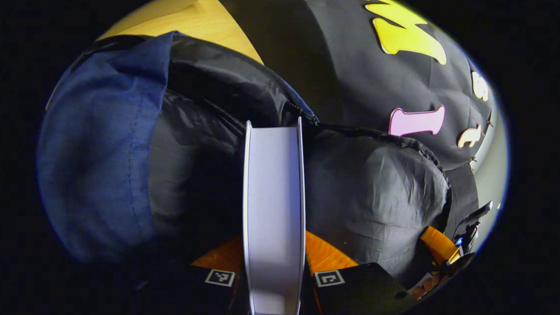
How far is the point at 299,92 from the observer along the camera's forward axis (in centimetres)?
43.9

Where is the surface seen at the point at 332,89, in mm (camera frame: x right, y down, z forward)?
(152, -227, 403)

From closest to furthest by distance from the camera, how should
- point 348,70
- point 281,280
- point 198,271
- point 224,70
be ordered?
point 198,271, point 281,280, point 224,70, point 348,70

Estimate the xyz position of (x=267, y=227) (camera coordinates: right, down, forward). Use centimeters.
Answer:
(-0.8, 5.0, 9.1)

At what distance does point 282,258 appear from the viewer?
83mm

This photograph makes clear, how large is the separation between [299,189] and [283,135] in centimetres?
4.6

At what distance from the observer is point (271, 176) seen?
10.4 centimetres

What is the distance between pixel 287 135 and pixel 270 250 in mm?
93

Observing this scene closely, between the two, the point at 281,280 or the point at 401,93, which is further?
the point at 401,93

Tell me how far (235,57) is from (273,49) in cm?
30.2

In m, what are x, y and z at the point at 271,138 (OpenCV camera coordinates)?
(-0.007, -0.016, 0.115)

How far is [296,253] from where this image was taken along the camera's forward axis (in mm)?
85

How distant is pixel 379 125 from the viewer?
0.476 m

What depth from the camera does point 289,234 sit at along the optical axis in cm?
9.0

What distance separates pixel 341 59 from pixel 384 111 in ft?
0.797

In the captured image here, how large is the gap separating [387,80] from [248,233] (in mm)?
504

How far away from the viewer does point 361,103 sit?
421mm

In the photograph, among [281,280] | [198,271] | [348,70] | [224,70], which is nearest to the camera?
[198,271]

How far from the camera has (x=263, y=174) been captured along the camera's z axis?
0.341ft

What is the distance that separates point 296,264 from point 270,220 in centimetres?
4.1

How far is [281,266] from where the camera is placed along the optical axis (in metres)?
0.081

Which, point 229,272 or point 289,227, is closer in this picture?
point 229,272

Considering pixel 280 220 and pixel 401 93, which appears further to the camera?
pixel 401 93
